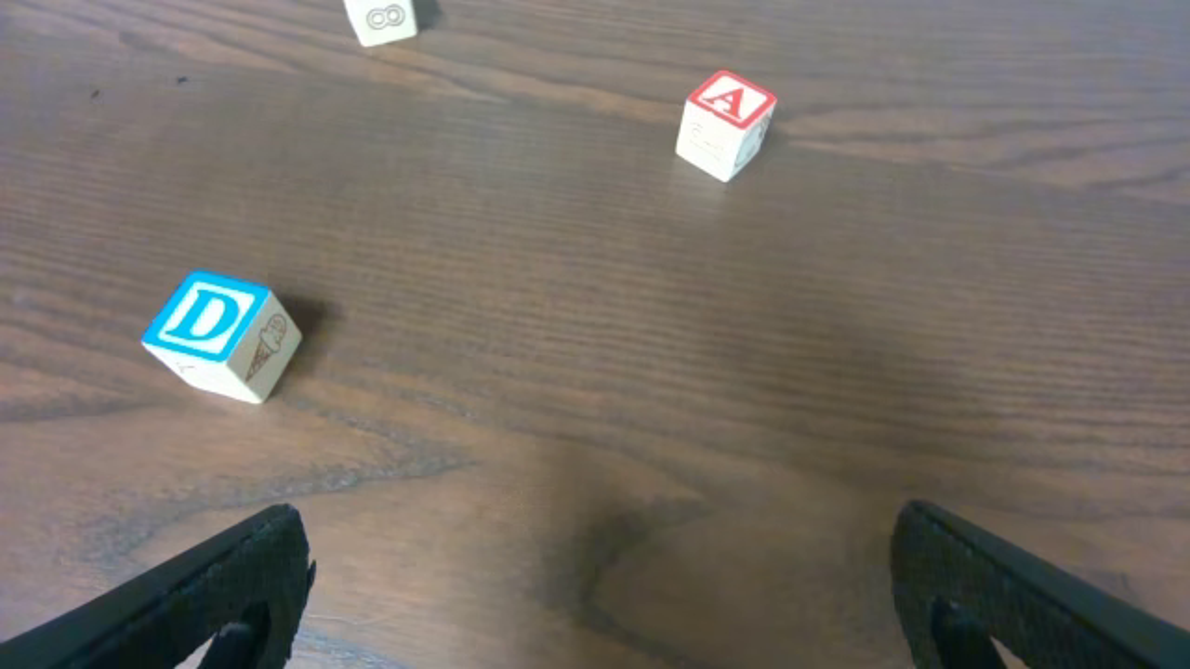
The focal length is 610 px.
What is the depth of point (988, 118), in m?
0.309
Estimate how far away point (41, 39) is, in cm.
30.4
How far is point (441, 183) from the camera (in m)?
0.268
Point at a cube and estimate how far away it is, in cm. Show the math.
Position in the image: (220, 335)
Edge pixels: (191, 383), (264, 286)
Span in the image = √((264 - 191)² + (383 - 286)²) = 121 px
True span ≈ 4.1 cm
Distance = focal length · true span / span in the image = 610 · 4.1 / 121 = 20.7 cm
